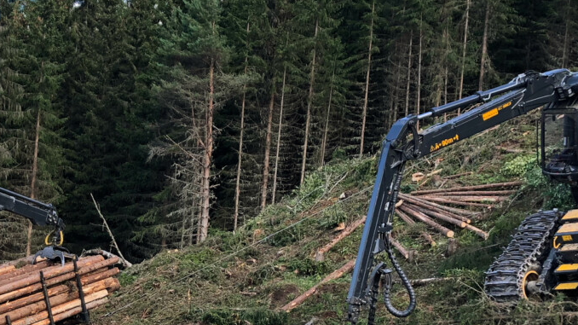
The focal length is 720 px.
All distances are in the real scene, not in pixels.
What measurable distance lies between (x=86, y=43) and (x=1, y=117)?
13.3m

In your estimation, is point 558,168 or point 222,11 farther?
point 222,11

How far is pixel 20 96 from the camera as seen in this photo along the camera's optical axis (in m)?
29.0

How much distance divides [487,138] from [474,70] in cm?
1580

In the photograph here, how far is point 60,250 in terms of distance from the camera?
14.6 metres

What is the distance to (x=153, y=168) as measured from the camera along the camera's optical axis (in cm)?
3709

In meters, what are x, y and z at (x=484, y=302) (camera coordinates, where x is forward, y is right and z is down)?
(11.89, 3.10, 2.26)

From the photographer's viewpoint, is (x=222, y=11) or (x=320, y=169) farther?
(x=222, y=11)

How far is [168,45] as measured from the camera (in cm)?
3235

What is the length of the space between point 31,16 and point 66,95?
18.9 feet

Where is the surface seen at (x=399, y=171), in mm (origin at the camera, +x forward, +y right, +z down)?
(10336, 1516, 128)

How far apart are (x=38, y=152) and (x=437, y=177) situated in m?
19.0

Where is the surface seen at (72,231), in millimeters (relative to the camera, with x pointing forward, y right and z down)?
(37213, -11522, 3664)

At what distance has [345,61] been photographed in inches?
1515

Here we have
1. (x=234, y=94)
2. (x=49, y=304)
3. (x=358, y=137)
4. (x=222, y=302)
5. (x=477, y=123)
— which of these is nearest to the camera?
(x=477, y=123)

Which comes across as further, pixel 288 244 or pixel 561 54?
pixel 561 54

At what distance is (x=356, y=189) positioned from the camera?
21.9 meters

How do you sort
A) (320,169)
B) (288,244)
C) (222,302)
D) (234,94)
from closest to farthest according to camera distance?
1. (222,302)
2. (288,244)
3. (320,169)
4. (234,94)

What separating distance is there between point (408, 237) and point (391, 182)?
772 cm

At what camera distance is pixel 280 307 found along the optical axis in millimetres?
15195

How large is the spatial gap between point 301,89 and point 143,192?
9.90 m

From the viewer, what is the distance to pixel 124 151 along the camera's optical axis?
38.4 metres

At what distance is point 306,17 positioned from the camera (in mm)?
33810
